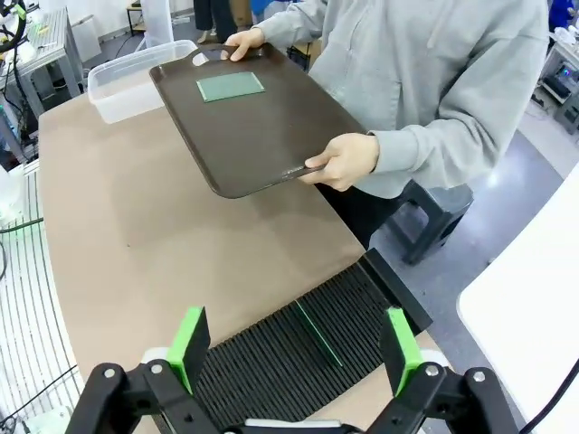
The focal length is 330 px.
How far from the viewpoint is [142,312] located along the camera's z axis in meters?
0.531

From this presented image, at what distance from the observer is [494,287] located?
2.035 feet

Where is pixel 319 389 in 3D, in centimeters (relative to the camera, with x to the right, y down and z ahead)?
(5.0, 26.6, 47.9)

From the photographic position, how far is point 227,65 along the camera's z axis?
62.9cm

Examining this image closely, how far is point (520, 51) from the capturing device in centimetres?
35.1

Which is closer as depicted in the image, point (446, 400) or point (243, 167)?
point (446, 400)

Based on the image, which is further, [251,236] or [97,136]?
[97,136]

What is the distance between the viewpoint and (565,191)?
822 mm

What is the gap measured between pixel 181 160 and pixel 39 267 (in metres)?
0.490

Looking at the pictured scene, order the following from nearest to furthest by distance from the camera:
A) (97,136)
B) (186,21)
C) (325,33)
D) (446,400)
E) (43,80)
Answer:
1. (446,400)
2. (325,33)
3. (97,136)
4. (43,80)
5. (186,21)

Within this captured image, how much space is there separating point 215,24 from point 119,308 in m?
2.685

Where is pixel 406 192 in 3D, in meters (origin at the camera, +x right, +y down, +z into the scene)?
(0.550, -0.156, 1.448)

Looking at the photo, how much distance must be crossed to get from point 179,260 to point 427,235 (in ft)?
3.885

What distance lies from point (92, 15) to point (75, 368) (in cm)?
291.2

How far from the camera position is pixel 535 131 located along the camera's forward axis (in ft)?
7.782

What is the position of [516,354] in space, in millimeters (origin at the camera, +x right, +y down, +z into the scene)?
(486, 277, 534)

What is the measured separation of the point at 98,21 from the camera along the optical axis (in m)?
2.169

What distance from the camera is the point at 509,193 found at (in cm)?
195.2

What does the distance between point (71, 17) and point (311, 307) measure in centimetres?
304.6

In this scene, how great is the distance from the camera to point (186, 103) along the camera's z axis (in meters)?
0.545

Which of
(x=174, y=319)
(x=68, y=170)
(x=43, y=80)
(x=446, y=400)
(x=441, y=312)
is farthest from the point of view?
(x=43, y=80)

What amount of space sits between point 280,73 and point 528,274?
0.754 metres

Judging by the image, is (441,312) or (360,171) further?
(441,312)
